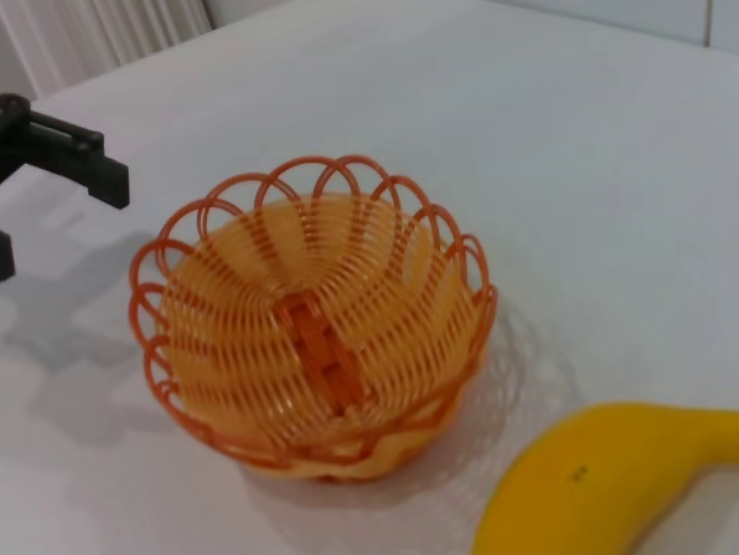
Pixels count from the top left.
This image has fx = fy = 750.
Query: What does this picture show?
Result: It shows an empty orange woven basket on a white surface, with part of a yellow banana nearby and a black gripper at the left edge.
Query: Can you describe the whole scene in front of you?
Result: A round woven basket with a looped, darker orange rim sits empty on a white surface. Part of a yellow banana is at the lower right, and the black parts of a gripper reach in from the left. Pale ridged material and a bit of white wall are visible along the top.
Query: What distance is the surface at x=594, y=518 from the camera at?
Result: 19.6 cm, roughly.
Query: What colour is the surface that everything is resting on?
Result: The surface is white.
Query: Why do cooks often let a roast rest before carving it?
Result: Resting helps the meat hold on to its juices when it is cut.
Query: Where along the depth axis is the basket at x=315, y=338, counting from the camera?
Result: Approximately 29.1 cm.
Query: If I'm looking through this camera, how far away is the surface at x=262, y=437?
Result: It's 25.2 cm away.
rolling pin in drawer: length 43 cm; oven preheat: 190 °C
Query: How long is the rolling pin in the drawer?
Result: 43 cm
